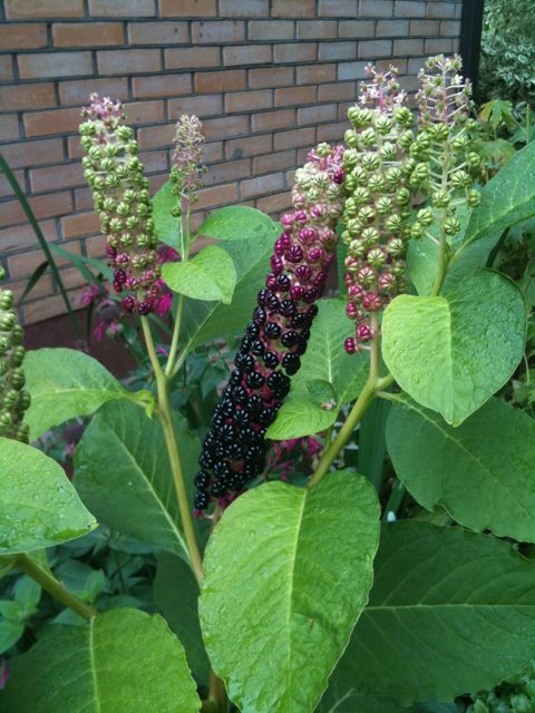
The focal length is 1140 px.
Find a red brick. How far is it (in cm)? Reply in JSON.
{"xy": [55, 65], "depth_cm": 347.0}
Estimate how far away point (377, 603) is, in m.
1.42
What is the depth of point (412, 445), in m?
1.30
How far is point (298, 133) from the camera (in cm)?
468.7
